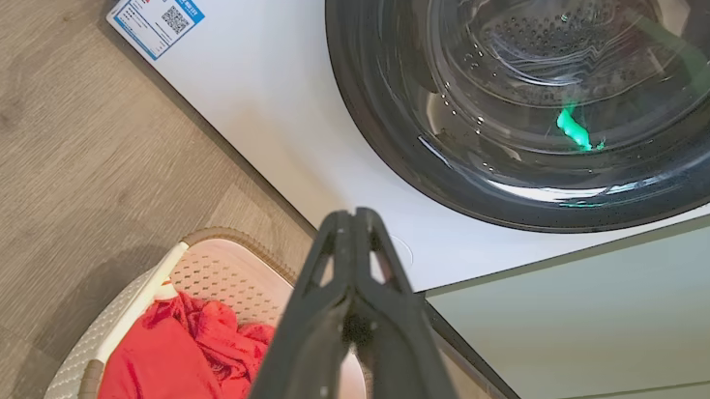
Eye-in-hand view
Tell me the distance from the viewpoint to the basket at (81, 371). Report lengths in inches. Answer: 12.9
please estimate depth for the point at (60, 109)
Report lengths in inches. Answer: 20.5
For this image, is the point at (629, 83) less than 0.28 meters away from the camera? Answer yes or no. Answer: no
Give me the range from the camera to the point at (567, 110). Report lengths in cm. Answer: 51.4
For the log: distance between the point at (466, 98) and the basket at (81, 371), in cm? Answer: 43.1
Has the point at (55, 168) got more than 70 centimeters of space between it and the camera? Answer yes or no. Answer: no
